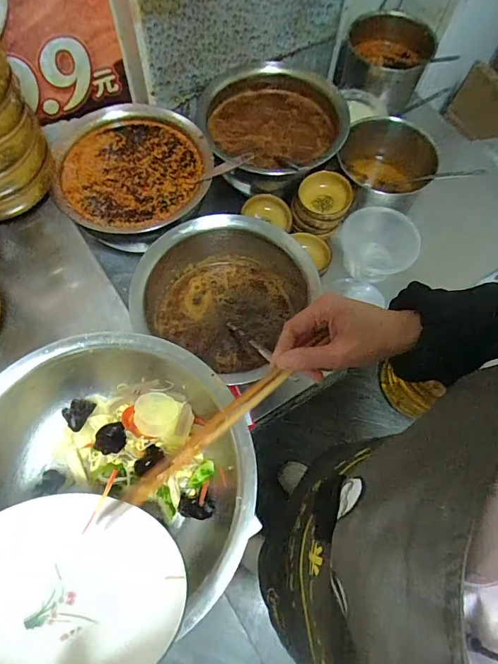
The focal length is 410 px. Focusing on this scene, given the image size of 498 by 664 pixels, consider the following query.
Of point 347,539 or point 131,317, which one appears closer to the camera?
point 347,539

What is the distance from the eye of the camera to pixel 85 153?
77.2cm

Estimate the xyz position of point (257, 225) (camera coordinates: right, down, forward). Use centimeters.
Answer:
(1.3, -18.2, 70.6)

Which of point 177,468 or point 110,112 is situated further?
point 110,112

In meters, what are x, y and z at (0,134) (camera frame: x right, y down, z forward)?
(-0.336, -0.267, 0.552)

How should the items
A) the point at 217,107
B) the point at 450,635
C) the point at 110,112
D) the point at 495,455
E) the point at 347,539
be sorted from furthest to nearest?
the point at 217,107 → the point at 110,112 → the point at 347,539 → the point at 495,455 → the point at 450,635

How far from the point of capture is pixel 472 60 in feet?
3.392

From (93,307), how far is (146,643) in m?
0.456

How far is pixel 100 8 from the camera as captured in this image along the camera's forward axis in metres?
0.681

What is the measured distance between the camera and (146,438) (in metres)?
0.503

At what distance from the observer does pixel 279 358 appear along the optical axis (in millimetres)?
376

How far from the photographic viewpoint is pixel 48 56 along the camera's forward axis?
693mm

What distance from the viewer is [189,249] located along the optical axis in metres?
0.733

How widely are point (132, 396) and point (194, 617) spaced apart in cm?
27.0

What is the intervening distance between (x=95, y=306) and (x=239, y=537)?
15.77 inches

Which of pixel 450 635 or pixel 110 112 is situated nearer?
pixel 450 635

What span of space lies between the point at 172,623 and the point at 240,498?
0.445 feet

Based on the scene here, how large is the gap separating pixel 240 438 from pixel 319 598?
171mm

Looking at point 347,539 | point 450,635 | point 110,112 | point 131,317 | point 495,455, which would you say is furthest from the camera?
point 110,112

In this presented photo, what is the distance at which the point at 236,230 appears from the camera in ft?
2.342

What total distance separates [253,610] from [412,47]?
156.8 centimetres

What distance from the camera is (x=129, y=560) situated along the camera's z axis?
1.280 feet

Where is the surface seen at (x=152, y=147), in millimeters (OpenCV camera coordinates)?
(-184, -350, 784)
